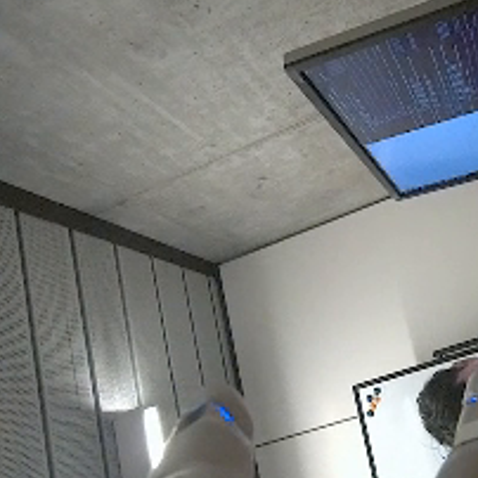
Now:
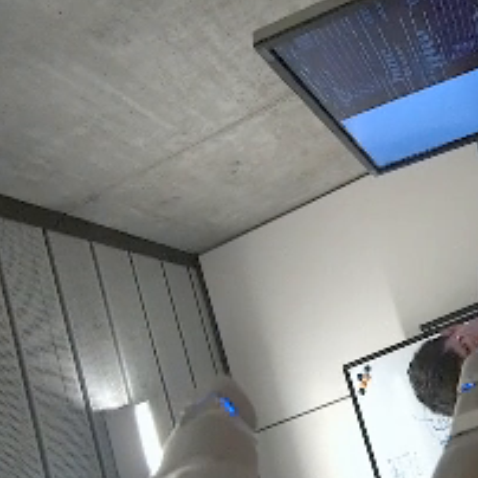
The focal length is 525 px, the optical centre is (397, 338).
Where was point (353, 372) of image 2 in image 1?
[363, 393]
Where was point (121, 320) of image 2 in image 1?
[138, 325]
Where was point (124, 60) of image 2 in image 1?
[159, 72]
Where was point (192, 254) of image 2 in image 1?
[214, 263]
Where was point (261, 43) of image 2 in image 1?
[292, 65]
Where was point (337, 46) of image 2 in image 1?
[366, 72]
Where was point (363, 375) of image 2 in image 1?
[372, 396]
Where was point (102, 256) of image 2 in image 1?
[125, 260]
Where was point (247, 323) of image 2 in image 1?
[261, 335]
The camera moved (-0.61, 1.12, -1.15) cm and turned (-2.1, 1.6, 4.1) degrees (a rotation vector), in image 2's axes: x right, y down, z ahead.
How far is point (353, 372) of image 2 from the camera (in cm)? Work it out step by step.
In image 1: (363, 393)
Lens distortion: small
With the camera's turn undone = (363, 393) rotated by (2.1, -1.6, -4.1) degrees = (352, 377)
Disparity in y = 377 - 372 = 5 px, too small to triangulate
Estimated depth ≈ 215.2 cm
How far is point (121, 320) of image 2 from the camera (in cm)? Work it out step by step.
In image 1: (138, 325)
Lens distortion: small
With the camera's turn undone = (138, 325) rotated by (2.1, -1.6, -4.1) degrees = (118, 325)
Disparity in y = 325 - 320 = 5 px, too small to triangulate
Estimated depth ≈ 201.8 cm
